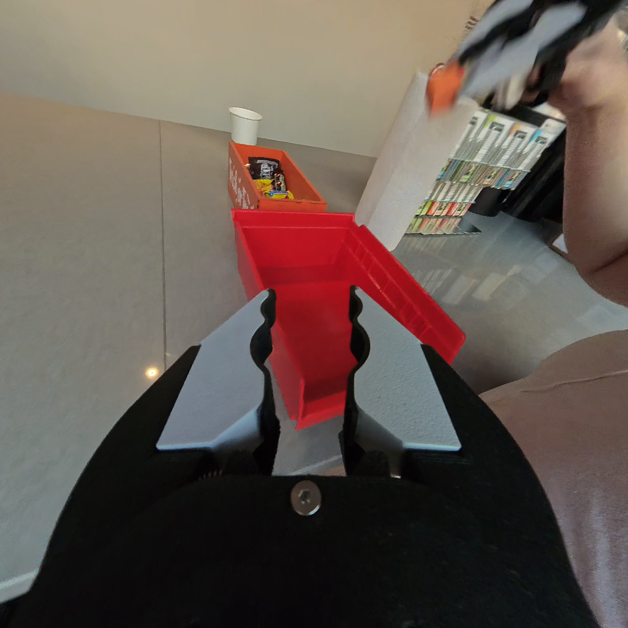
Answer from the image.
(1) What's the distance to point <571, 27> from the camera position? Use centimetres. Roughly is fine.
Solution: 22
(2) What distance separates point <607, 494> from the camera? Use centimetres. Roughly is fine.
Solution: 17
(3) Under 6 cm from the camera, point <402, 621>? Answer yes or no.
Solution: Yes.
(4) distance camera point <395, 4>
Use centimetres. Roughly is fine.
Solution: 187
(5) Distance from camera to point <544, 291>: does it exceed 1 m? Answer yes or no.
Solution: No.
